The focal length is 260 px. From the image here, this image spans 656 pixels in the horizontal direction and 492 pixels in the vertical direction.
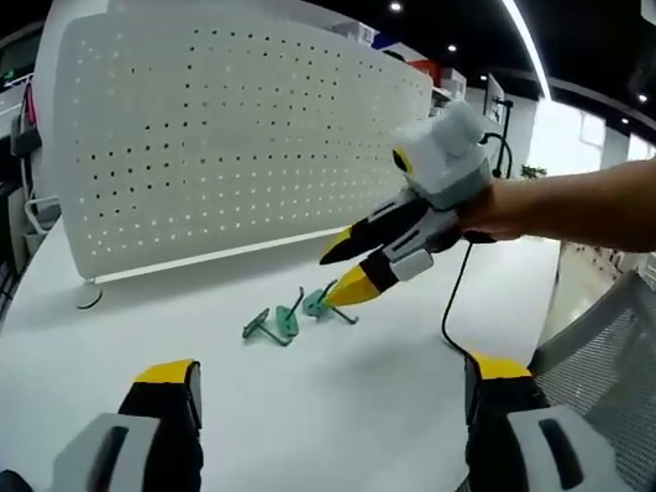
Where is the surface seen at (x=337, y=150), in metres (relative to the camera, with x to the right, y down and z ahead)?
(0.017, -0.168, 0.437)

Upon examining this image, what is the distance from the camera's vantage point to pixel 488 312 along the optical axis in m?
0.334

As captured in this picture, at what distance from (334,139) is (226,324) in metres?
0.335

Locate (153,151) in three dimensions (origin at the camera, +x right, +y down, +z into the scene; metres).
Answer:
(-0.220, -0.118, 0.260)

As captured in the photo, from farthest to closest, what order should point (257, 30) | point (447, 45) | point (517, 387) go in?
1. point (447, 45)
2. point (257, 30)
3. point (517, 387)

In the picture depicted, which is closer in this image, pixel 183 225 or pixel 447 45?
pixel 183 225

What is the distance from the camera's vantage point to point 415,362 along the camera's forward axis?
24.9cm

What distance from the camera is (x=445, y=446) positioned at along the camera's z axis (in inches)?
6.20

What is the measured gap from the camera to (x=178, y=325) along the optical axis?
0.819 feet

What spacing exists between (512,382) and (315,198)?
41.9 centimetres

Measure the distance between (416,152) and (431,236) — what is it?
6.7 centimetres

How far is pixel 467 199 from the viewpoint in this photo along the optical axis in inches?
7.49

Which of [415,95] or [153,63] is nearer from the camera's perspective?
[153,63]

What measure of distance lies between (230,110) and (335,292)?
270mm

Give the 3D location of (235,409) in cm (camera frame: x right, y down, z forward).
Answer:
(-7.8, 13.9, 18.0)

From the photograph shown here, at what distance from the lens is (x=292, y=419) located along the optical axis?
181 mm

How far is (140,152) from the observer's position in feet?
0.818

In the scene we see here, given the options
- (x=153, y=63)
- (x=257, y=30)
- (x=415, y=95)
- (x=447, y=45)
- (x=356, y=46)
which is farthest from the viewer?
(x=447, y=45)

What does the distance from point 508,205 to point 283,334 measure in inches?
10.07

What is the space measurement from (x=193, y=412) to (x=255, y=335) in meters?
0.195

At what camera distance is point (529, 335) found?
0.284m

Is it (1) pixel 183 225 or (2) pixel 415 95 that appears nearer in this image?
(1) pixel 183 225

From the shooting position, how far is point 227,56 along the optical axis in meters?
0.256
